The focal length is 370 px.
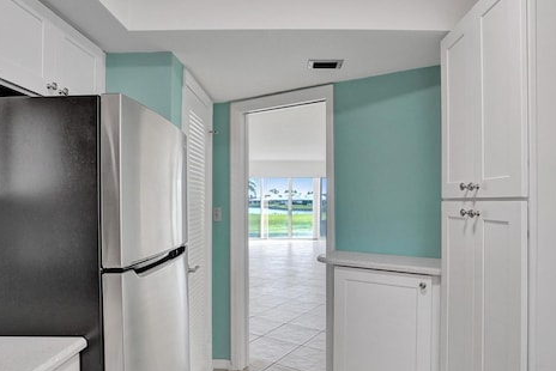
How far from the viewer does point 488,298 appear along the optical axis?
4.29 ft

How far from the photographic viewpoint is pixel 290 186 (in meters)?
11.7

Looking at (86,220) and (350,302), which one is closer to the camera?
(86,220)

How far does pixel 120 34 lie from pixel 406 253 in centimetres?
195

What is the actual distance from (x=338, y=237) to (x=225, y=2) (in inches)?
60.0

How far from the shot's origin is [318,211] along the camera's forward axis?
1193 centimetres

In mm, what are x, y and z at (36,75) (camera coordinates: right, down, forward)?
(-915, -412, 1439)

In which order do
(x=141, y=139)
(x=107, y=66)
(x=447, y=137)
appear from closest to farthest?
(x=141, y=139), (x=447, y=137), (x=107, y=66)

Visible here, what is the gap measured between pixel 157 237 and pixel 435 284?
1.29 meters

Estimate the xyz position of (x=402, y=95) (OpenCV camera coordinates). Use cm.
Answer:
(75, -54, 228)

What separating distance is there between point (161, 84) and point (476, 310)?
1.83 m

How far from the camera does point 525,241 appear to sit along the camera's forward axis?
113cm

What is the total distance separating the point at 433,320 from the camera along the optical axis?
5.68 ft

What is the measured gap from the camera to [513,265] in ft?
3.84

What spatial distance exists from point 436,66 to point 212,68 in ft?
4.28

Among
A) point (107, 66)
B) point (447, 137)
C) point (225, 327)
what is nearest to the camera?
point (447, 137)

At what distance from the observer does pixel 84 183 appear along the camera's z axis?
1.16m

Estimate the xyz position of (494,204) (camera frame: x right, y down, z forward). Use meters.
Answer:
(0.77, 0.07, 1.30)

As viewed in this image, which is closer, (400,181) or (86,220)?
(86,220)

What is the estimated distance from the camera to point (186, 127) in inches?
86.9

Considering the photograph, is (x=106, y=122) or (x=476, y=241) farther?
(x=476, y=241)

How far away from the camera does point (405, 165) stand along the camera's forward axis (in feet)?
7.41

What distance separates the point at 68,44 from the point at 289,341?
2878mm
